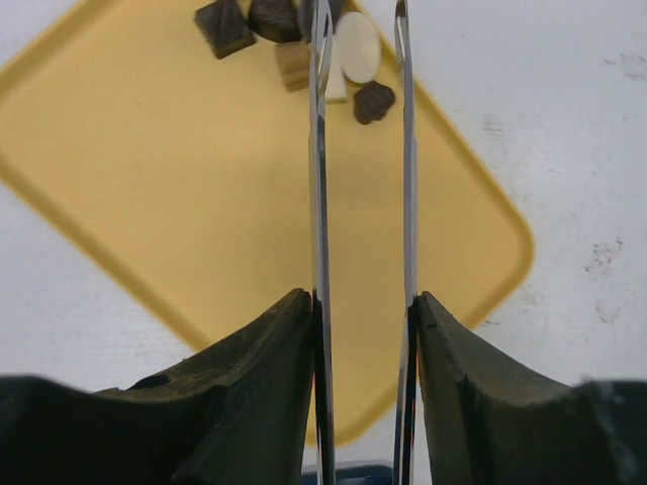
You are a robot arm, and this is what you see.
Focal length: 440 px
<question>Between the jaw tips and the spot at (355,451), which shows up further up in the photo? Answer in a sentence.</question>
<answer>The jaw tips are further up in the photo.</answer>
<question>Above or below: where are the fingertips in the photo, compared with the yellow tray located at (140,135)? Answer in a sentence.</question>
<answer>In the photo, the fingertips are below the yellow tray located at (140,135).</answer>
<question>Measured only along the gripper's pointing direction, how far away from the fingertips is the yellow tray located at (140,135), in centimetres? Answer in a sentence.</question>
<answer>The along-axis distance from the fingertips to the yellow tray works out to 13.4 centimetres.</answer>
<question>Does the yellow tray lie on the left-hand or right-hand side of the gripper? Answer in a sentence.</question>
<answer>In this image, the yellow tray sits on the gripper's left.</answer>
